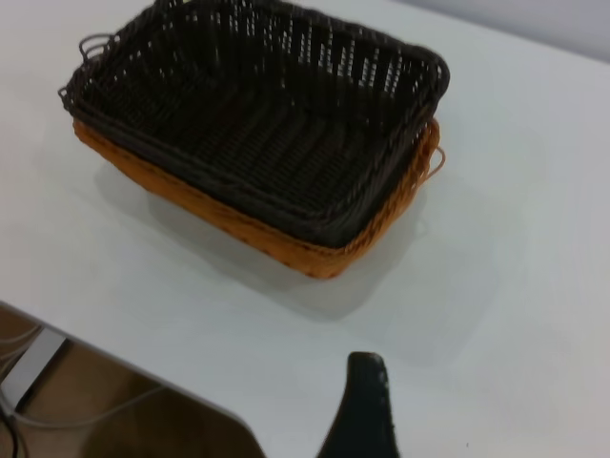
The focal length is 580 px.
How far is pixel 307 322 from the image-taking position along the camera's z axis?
522 millimetres

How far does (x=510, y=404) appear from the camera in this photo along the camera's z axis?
47.9 centimetres

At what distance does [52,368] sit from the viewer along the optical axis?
142.4 cm

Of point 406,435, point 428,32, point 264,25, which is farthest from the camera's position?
point 428,32

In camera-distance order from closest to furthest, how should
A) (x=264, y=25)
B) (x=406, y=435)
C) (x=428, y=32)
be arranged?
(x=406, y=435), (x=264, y=25), (x=428, y=32)

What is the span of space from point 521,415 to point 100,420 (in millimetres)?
1126

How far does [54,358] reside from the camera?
143.7 centimetres

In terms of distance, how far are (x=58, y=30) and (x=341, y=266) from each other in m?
0.52

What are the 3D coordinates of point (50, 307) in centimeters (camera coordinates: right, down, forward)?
(-22.9, 6.8, 53.7)

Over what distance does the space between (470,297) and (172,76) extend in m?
0.38

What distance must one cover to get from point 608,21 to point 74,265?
0.67 meters

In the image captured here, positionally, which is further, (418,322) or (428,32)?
(428,32)

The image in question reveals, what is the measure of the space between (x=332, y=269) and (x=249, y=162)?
0.548 feet

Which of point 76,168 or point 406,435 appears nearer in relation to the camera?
point 406,435

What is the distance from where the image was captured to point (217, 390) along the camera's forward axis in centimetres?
49.0

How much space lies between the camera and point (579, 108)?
0.65 m

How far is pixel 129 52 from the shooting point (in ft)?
1.86

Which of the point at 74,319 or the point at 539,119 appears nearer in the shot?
the point at 74,319

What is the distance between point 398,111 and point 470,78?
0.604ft

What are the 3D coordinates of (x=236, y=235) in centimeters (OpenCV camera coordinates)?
(-5.6, 0.1, 51.5)

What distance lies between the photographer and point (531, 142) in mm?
628

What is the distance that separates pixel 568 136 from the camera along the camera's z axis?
2.071ft

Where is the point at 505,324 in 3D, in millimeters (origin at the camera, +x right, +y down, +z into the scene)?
(182, 81, 517)
